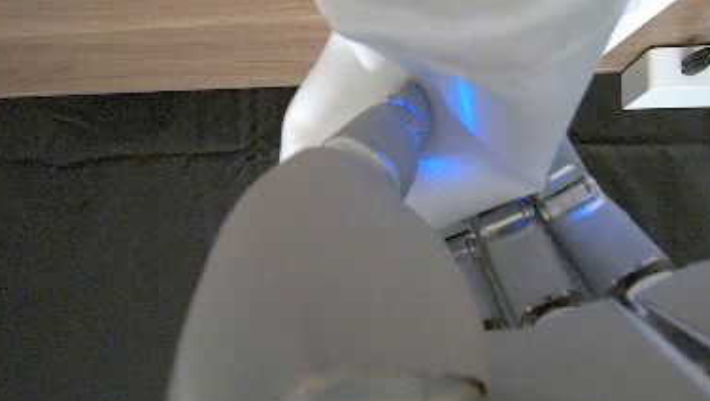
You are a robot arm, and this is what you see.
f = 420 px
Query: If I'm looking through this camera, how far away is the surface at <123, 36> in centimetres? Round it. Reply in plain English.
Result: I'd say 48 cm.
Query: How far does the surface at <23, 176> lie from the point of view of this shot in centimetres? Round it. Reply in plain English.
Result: It's about 82 cm away.
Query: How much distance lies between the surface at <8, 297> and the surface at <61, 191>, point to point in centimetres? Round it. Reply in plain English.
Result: About 24 cm apart.
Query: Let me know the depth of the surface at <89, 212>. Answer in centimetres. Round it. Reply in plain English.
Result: Maybe 79 cm.
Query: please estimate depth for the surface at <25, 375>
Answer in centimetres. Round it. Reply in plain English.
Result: It's about 83 cm away.
